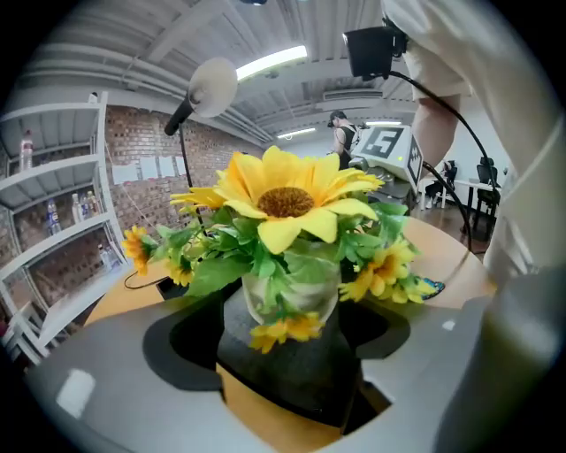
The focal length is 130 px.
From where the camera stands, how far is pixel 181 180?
1.683 meters

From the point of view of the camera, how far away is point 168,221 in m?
1.477

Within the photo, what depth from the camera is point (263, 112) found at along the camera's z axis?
3025 millimetres

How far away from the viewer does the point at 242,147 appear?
343.2cm

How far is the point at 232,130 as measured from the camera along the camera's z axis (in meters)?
2.888

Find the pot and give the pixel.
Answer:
[291, 297]

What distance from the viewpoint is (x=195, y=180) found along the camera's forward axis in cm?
195.1

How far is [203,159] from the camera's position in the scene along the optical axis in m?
2.095

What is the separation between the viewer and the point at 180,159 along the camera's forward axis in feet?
5.360
